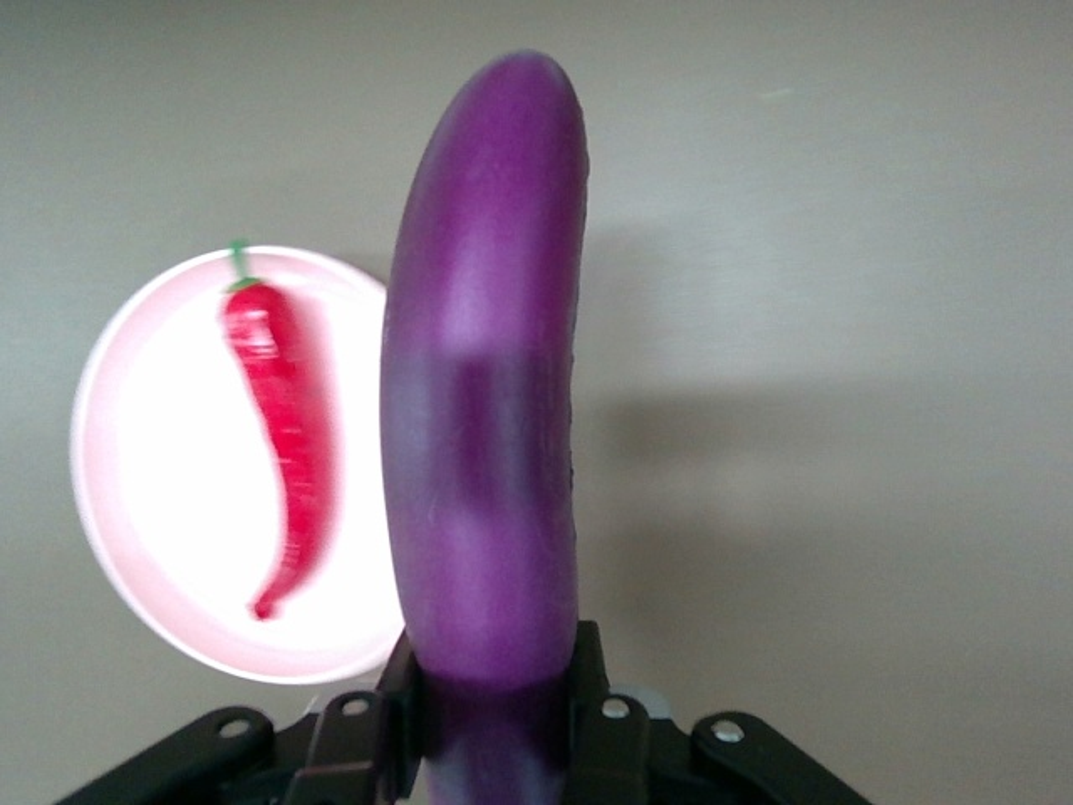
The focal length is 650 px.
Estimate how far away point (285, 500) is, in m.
0.290
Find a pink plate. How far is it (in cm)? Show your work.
Location: (173, 462)
Edges: (222, 252), (243, 676)
Apparent size = √((243 − 222)² + (676 − 252)²) = 425 px
Physical size ≈ 19.4 cm
Distance = focal length × physical size ÷ apparent size = 650 × 19.4 ÷ 425 = 29.7 cm
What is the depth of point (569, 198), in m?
0.107
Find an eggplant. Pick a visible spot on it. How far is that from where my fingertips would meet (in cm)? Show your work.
Where the fingertips would meet: at (500, 655), depth ≈ 16.4 cm
Eggplant: at (482, 285), depth ≈ 10.0 cm
Ahead = object depth − fingertip depth = 10.0 − 16.4 = -6.4 cm
Right of the fingertips ≈ 0.1 cm
Down from the fingertips ≈ -8.1 cm
Distance = √(ahead² + right² + down²) = √((-6.4)² + 0.1² + (-8.1)²) = 10.3 cm
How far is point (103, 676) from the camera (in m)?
0.350
